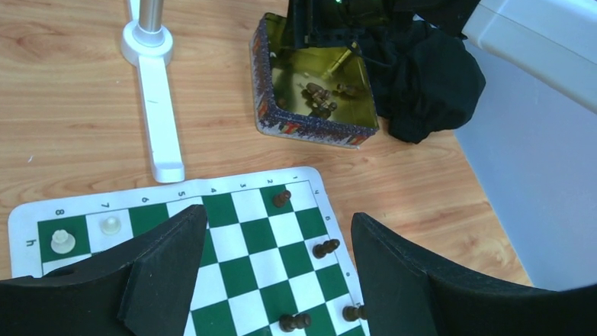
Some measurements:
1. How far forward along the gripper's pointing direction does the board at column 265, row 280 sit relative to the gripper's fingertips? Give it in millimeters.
Roughly 60mm
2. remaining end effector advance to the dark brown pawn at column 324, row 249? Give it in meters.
Roughly 0.099m
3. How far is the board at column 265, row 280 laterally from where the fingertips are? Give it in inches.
Left: 0.6in
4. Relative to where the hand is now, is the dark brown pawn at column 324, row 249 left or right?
Right
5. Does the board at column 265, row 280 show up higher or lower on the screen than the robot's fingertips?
Lower
